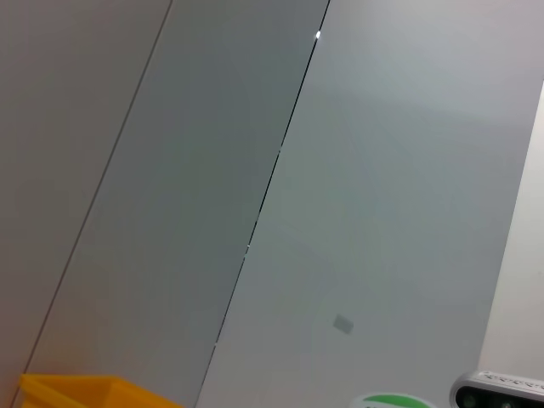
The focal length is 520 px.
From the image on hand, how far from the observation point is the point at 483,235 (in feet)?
2.633

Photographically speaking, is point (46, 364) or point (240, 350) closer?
point (46, 364)

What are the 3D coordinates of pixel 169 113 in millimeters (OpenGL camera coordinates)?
(-115, 110, -617)

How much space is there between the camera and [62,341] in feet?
1.772

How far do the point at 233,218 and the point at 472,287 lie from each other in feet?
1.245

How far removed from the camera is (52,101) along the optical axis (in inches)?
18.25

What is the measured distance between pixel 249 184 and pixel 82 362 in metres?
0.386

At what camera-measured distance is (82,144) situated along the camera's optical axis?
504 mm

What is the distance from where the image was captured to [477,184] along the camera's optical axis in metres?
0.825

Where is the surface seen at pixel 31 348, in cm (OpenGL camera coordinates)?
(-22.7, -13.7, -50.5)

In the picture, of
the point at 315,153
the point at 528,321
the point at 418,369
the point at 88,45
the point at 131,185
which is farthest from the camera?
the point at 528,321

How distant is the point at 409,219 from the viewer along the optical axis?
0.837 m

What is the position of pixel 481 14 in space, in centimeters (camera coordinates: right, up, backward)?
(37.0, 33.0, -90.1)

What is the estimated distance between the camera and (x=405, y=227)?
0.837 metres

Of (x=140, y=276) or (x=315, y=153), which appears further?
(x=315, y=153)

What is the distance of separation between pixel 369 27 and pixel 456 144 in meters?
0.276

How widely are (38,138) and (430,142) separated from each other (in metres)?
0.623

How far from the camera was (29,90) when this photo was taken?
44.0cm

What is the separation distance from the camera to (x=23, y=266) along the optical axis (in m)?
0.474

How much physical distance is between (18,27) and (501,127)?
715 millimetres

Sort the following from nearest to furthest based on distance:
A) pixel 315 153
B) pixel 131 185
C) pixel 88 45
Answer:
pixel 88 45, pixel 131 185, pixel 315 153

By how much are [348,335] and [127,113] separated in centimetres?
48.7

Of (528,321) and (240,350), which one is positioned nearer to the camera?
(240,350)
